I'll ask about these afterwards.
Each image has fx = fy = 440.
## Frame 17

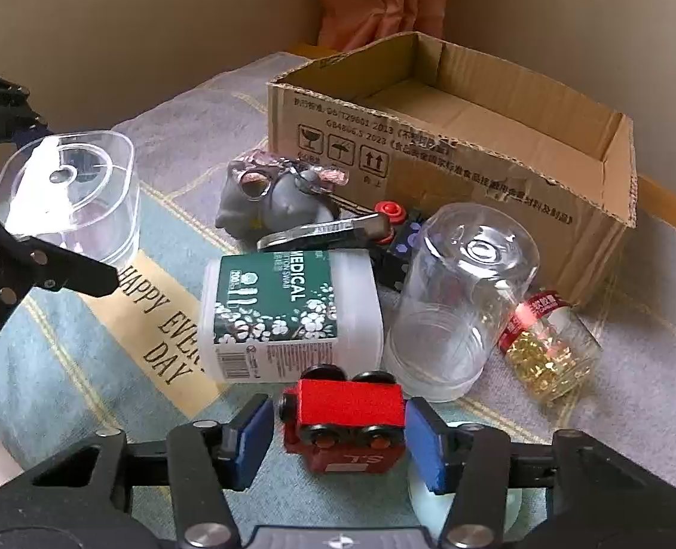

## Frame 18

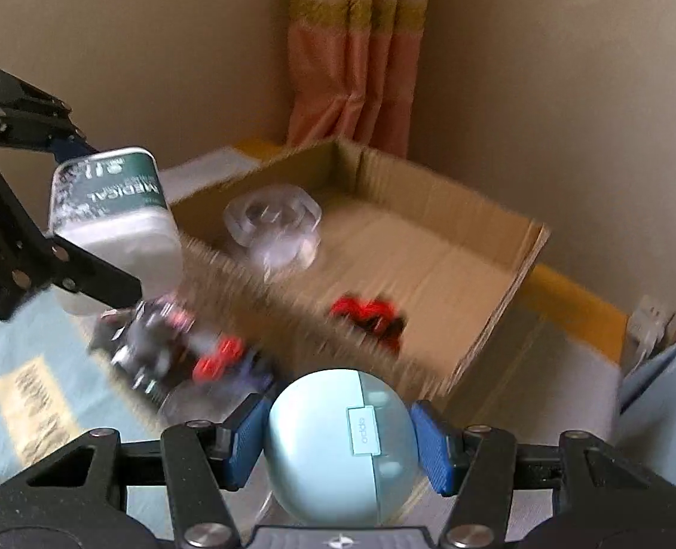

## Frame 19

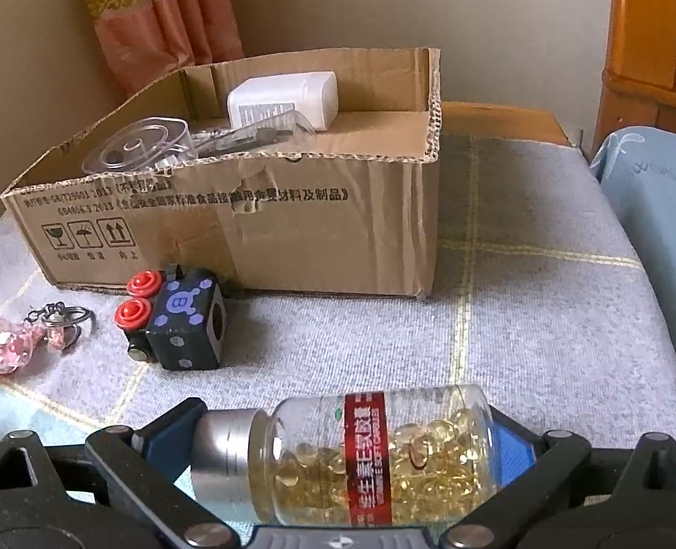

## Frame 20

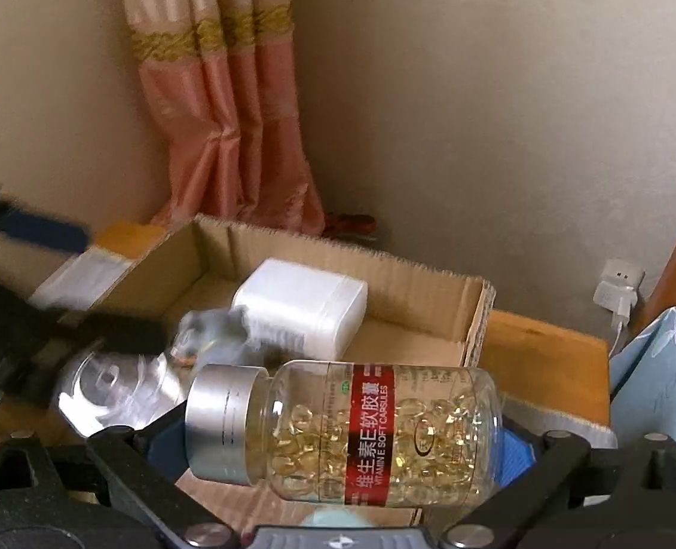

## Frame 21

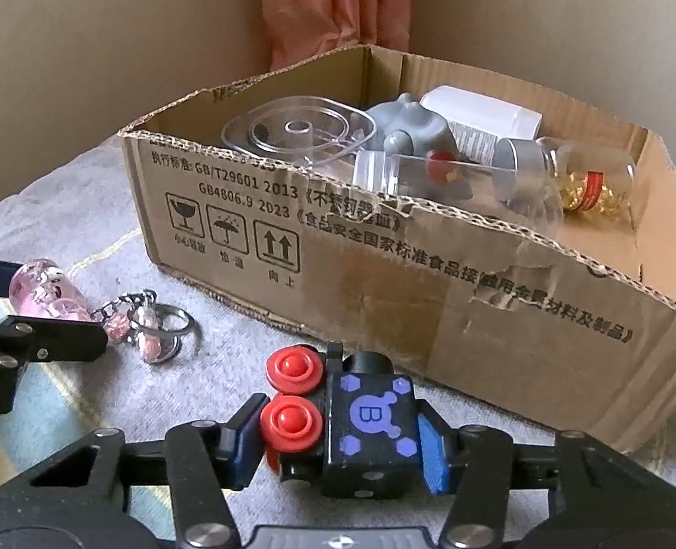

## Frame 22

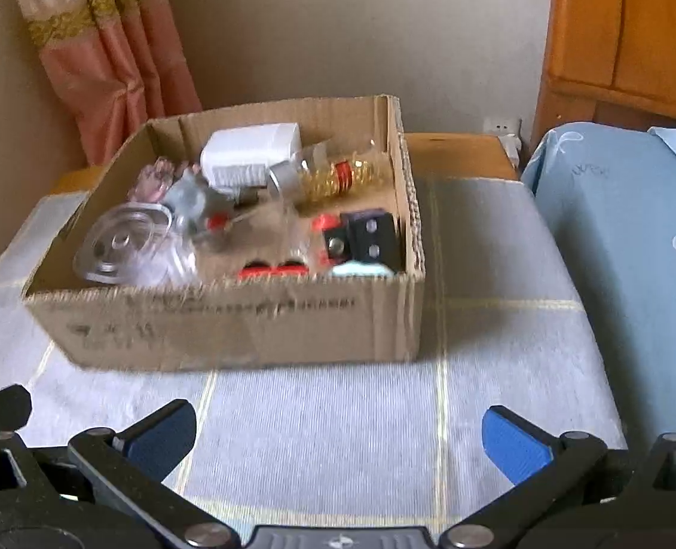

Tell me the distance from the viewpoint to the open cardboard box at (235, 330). Around 0.246 m
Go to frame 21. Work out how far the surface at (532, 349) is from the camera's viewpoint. Around 0.135 m
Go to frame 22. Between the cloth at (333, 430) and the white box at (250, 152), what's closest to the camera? The cloth
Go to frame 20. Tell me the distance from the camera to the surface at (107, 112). Around 0.616 m
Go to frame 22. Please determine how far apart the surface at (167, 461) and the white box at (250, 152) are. Around 0.318 m
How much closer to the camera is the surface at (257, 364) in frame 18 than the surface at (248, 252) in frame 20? 0.076 m
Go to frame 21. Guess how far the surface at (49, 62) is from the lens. Around 0.428 m
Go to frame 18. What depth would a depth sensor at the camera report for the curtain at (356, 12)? Around 0.648 m
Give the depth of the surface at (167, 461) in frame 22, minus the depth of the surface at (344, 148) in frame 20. -0.819 m
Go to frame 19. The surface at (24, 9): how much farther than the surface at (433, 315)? Around 0.273 m
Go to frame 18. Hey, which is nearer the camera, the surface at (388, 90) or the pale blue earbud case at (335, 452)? The pale blue earbud case at (335, 452)
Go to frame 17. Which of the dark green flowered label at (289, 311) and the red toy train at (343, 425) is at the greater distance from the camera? The dark green flowered label
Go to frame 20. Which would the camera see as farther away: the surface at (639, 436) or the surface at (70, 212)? The surface at (70, 212)
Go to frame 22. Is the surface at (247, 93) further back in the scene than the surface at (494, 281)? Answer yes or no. Yes
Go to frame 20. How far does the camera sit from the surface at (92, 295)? Around 0.390 m
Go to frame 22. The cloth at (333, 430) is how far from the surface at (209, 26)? Around 0.914 m
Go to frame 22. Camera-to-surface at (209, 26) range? Around 0.840 m
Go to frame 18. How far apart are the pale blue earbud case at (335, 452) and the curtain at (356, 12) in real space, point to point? Around 0.719 m
